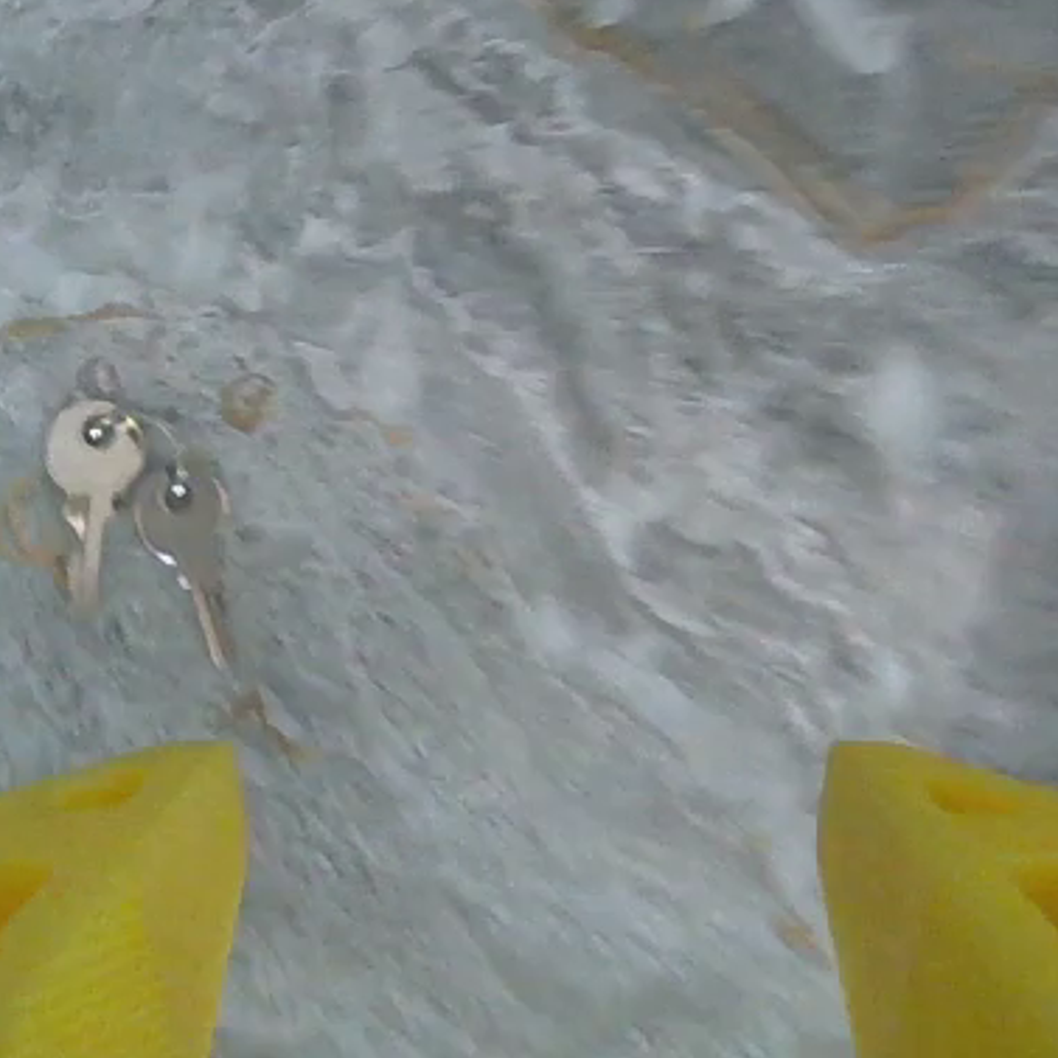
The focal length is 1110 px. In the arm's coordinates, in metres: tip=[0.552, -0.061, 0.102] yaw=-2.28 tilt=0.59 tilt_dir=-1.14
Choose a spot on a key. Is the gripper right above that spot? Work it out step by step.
Key: at (94, 436)
Where the gripper would land: (395, 658)
Gap right in the picture ≈ -0.045 m
Gap up in the picture ≈ 0.034 m
Picture right, in the arm's axes = (cos(yaw), sin(yaw)) = (cos(-2.28), sin(-2.28)) = (-0.651, -0.759)
Picture up, in the arm's axes = (-sin(yaw), cos(yaw)) = (0.759, -0.651)
Move = gap right × picture right + gap up × picture up = -0.045 × (-0.651, -0.759) + 0.034 × (0.759, -0.651) = (0.055, 0.012) m
Goal = tip + move = (0.552, -0.061) + (0.055, 0.012) = (0.607, -0.049) m
Distance to move = √(0.055² + 0.012²) = 0.056 m
Lined up (within 0.02 m)? 0.056 ≥ 0.02, so no
